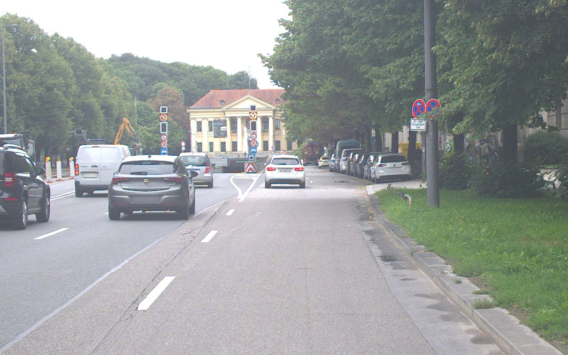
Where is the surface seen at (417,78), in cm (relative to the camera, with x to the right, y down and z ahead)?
(310, -230, 2817)

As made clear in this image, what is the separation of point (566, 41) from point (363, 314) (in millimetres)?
7408

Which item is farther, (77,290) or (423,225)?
(423,225)

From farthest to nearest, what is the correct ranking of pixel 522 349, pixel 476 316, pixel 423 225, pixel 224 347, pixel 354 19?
pixel 354 19, pixel 423 225, pixel 476 316, pixel 224 347, pixel 522 349

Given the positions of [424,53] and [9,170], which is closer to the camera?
[9,170]

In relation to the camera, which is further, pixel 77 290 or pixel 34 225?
pixel 34 225

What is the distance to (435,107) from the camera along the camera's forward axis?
80.2ft

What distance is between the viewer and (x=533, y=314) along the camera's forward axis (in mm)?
10244

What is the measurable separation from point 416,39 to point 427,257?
43.6ft

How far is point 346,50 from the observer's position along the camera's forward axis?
3226cm

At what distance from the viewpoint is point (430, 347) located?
9.54 metres

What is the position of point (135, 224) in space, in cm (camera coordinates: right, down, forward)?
(-317, 100, 2600)

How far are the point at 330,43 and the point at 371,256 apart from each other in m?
16.0

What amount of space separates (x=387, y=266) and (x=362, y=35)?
16.7 m

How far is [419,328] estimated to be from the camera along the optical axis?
10.7 m

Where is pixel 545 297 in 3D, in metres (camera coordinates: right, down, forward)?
(2.36, 1.07, 10.93)

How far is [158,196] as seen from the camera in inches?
1027

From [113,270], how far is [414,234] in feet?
22.3

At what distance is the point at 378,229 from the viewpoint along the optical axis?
24.3m

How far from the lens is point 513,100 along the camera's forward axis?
781 inches

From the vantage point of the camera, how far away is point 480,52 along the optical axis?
20.2 metres

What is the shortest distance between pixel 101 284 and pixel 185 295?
4.77ft

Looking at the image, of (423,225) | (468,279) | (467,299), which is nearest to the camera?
(467,299)
